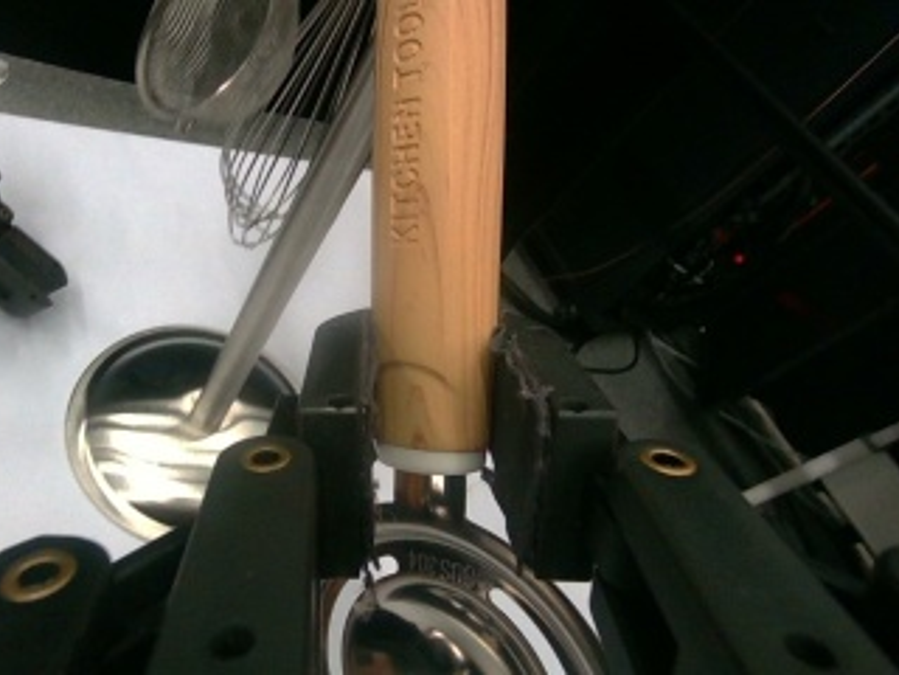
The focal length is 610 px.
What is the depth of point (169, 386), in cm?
36.7
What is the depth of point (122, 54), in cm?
126.8
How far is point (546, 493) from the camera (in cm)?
7.6
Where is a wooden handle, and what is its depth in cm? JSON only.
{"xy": [442, 35], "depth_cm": 9.2}
